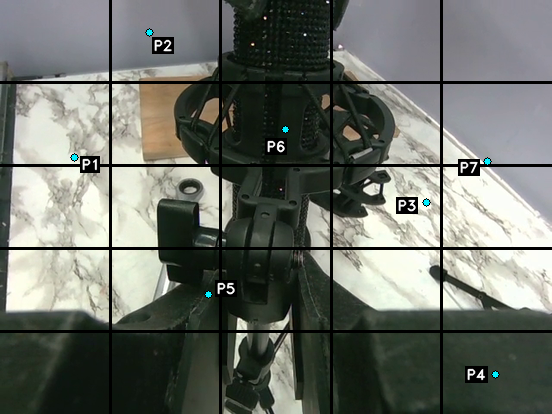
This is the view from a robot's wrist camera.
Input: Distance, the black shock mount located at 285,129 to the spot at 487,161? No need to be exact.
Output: 59 centimeters
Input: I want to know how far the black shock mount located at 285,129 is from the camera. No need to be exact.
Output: 15 centimeters
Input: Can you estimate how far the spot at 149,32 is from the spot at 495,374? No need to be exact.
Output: 80 centimeters
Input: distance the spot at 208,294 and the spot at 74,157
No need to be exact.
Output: 50 centimeters
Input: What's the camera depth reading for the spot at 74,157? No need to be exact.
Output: 49 centimeters
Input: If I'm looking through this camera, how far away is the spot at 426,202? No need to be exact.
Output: 52 centimeters
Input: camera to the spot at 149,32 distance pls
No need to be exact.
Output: 68 centimeters
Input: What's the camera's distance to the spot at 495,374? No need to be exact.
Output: 3 centimeters
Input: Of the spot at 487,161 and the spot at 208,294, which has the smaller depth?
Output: The spot at 208,294
